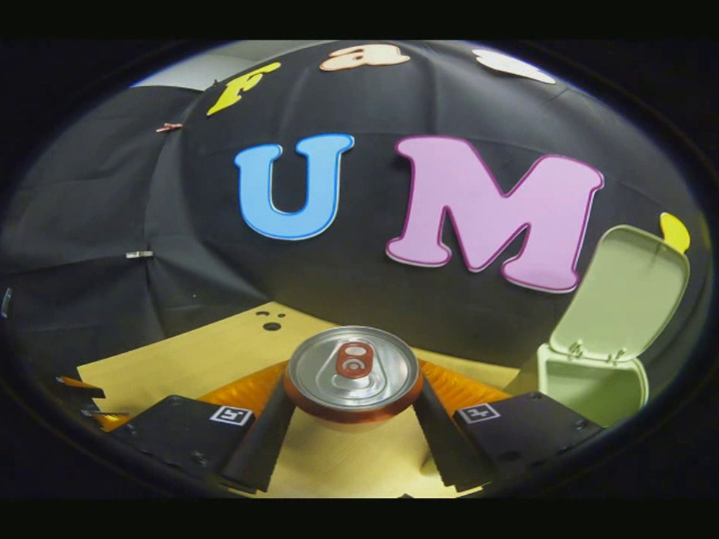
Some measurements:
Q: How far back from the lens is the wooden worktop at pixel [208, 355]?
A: It's about 464 mm away.
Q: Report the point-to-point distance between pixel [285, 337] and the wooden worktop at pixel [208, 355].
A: Just about 240 mm.
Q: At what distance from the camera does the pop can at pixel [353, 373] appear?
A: 102 mm from the camera.
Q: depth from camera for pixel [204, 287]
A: Looks like 681 mm.
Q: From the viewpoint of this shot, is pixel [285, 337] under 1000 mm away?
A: yes
